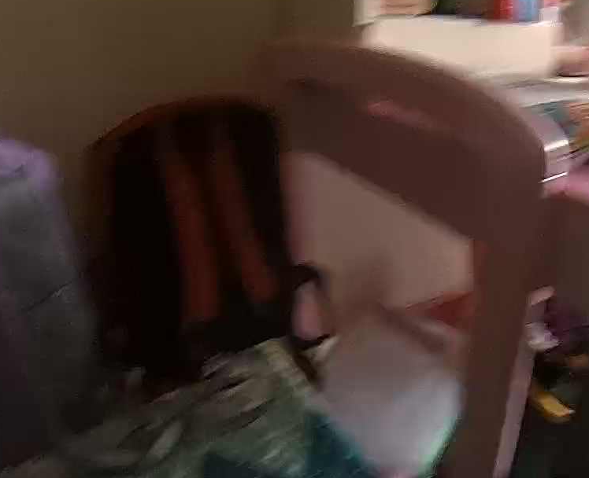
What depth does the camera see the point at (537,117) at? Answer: Roughly 416 millimetres.
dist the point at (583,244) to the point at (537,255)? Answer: roughly 43 millimetres
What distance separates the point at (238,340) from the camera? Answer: It's roughly 792 millimetres from the lens.
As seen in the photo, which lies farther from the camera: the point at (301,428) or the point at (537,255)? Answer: I'd go with the point at (301,428).
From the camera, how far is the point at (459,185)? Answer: About 500 millimetres.
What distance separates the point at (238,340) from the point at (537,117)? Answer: Roughly 512 millimetres in a straight line.
